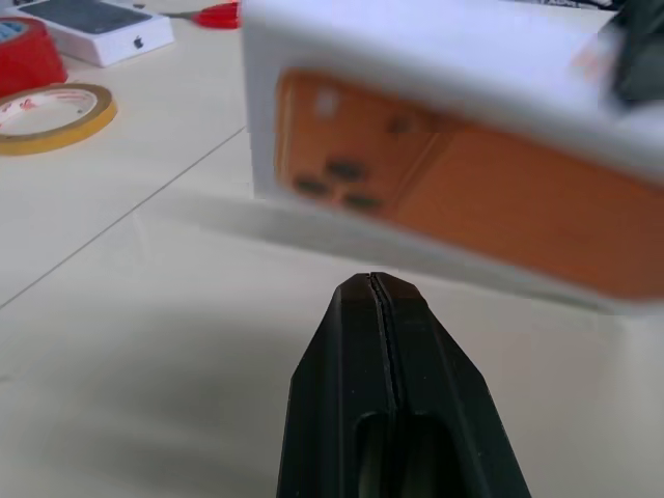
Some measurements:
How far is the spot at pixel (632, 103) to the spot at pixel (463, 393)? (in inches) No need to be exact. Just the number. 3
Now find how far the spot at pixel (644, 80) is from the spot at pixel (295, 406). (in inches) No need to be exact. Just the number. 4
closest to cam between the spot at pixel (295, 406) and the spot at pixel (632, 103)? spot at pixel (295, 406)
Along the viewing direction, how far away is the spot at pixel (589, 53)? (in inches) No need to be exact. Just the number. 4
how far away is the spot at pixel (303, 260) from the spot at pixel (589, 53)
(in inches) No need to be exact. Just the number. 6
